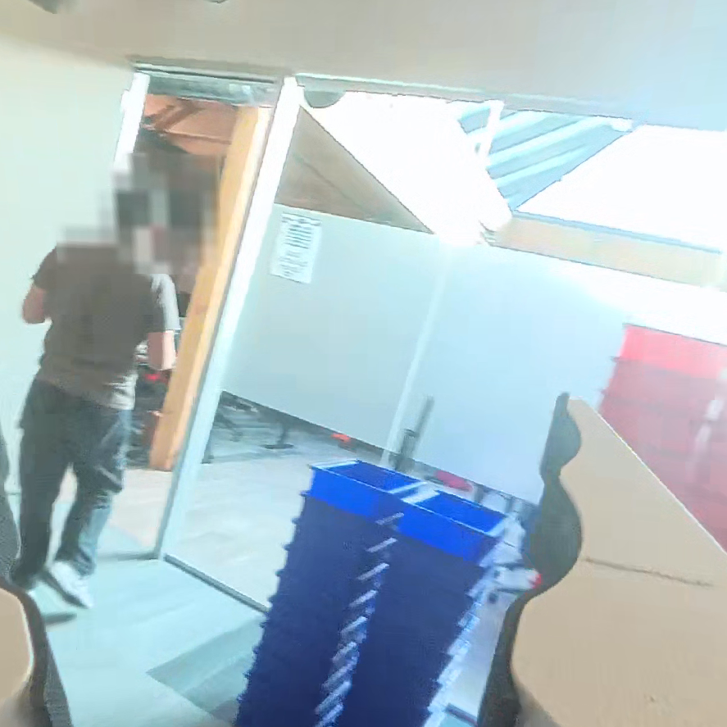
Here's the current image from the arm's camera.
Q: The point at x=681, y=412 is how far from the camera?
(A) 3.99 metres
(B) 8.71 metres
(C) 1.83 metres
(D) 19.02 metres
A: (C)
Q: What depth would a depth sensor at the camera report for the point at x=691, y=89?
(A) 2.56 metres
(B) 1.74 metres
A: (A)
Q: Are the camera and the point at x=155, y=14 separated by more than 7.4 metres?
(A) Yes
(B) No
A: (B)
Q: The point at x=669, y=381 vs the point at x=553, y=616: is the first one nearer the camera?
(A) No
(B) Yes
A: (A)
